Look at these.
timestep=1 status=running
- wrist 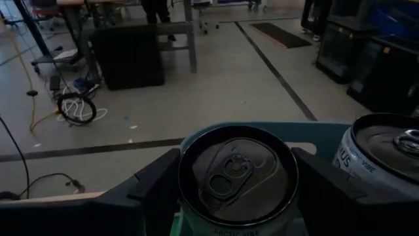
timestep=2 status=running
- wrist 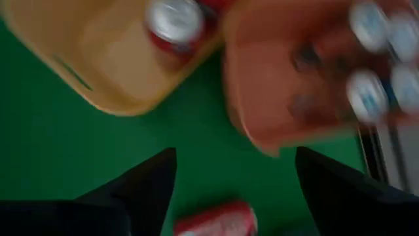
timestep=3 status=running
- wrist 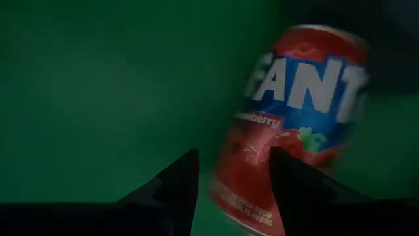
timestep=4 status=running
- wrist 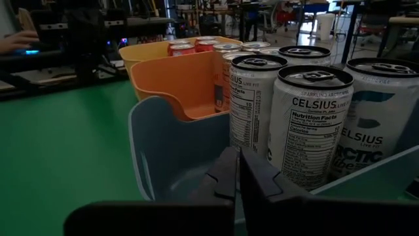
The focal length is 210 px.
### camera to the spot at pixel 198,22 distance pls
Around 4.57 meters

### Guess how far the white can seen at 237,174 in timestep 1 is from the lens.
Around 0.10 meters

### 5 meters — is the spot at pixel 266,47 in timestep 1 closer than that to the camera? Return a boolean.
True

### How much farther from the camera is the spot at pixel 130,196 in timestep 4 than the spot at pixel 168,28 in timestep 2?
0.05 meters

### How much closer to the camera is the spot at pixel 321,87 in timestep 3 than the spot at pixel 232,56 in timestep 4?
0.21 meters

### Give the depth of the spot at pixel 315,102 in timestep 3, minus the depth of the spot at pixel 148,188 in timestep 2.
0.04 meters

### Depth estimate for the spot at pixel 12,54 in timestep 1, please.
Around 3.22 meters

